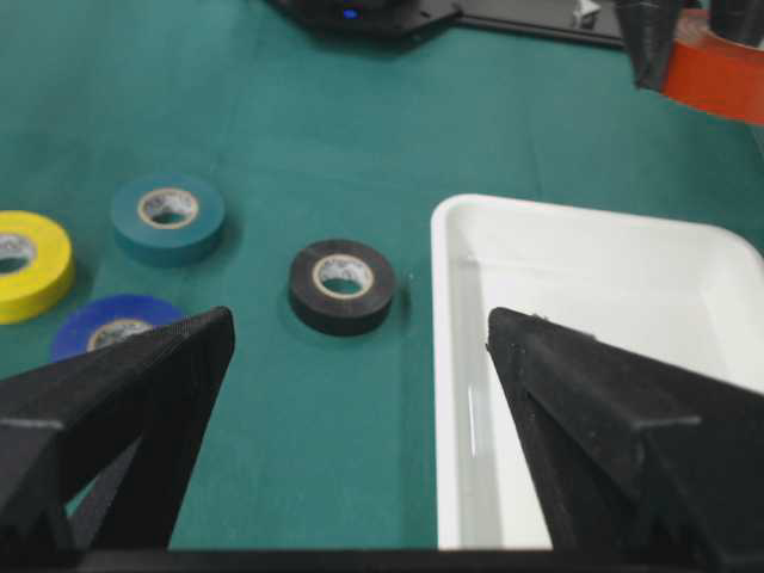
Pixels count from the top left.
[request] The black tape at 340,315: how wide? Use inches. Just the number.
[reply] 2.5
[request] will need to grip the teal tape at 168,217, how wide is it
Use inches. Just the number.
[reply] 2.6
